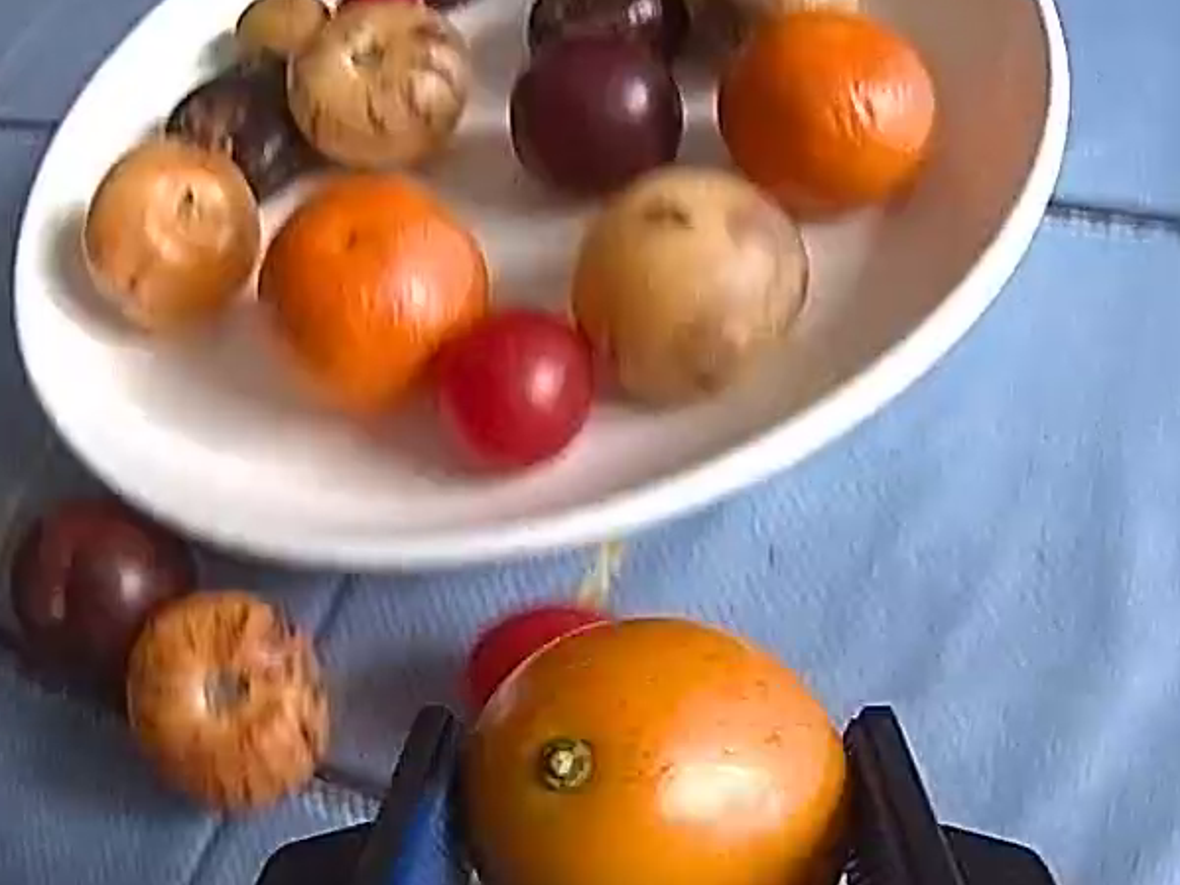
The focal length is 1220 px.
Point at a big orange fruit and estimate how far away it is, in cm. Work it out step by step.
Location: (824, 91)
Endpoints: (724, 135), (932, 83)
Size in the image = sqrt((932 - 724)^2 + (135 - 83)^2) = 214 px
True size ≈ 4.5 cm
Depth = focal length * true size / size in the image = 1220 * 4.5 / 214 = 25.7 cm
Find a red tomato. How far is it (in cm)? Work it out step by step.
Location: (517, 385)
Endpoints: (436, 390), (593, 390)
Size in the image = 593 - 436 = 157 px
True size ≈ 3.0 cm
Depth = focal length * true size / size in the image = 1220 * 3.0 / 157 = 23.3 cm
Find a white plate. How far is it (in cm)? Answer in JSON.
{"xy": [199, 430], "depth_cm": 25.9}
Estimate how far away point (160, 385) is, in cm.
26.7
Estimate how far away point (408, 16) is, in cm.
28.7
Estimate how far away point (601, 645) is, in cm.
10.7
